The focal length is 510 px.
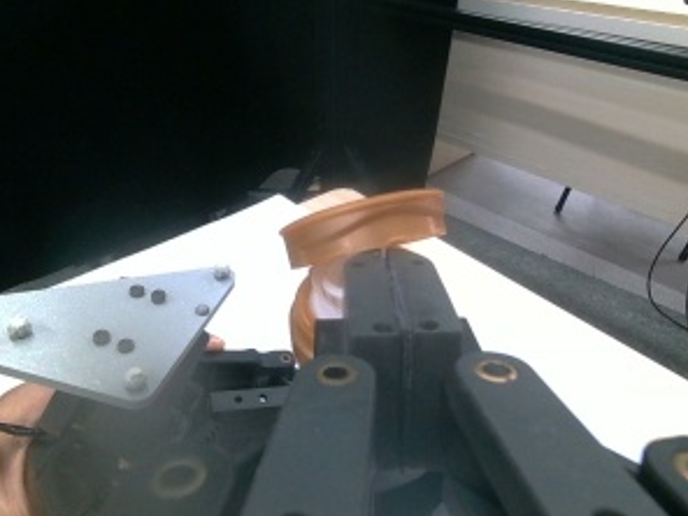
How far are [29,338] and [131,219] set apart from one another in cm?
98.4

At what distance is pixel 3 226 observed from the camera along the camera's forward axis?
33.97 inches

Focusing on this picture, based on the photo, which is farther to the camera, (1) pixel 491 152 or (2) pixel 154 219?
(1) pixel 491 152

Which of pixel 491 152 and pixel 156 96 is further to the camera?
pixel 491 152

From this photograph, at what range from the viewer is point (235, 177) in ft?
3.891

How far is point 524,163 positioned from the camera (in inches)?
61.70

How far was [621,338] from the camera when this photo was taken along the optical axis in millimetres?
1334

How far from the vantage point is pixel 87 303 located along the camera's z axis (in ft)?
0.445

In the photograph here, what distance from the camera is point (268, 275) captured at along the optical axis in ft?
1.629

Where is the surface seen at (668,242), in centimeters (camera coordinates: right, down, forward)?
(105.2, -4.9, 164.4)

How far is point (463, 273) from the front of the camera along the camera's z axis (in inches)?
20.72

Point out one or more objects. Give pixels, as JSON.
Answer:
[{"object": "orange-brown cap", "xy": [366, 231]}]

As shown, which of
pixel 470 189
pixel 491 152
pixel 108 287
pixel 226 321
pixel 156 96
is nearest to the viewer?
pixel 108 287

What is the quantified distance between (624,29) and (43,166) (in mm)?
1244

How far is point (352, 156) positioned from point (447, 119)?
50.0 cm

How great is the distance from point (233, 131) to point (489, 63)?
2.726 feet

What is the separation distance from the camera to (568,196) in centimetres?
188.2

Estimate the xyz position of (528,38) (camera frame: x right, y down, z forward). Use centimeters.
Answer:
(36.7, -43.8, 100.9)
